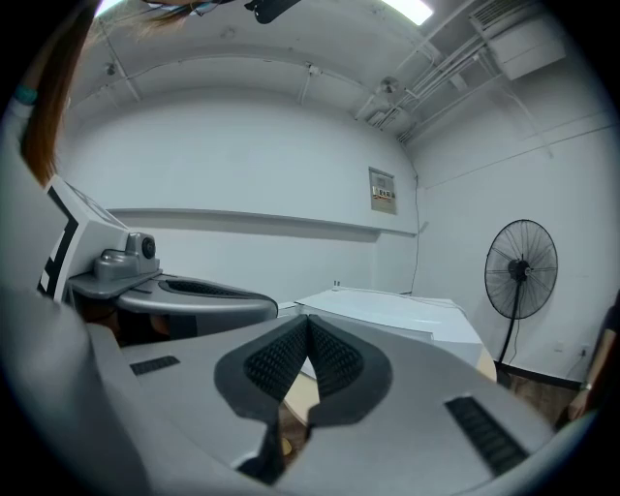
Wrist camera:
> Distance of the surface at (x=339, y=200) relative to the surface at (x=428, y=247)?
Roughly 1.32 meters.
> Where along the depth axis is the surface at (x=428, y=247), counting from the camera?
Looks like 1.58 meters.
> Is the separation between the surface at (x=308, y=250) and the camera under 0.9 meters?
No.
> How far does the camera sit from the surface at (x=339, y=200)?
1.40 meters or so.
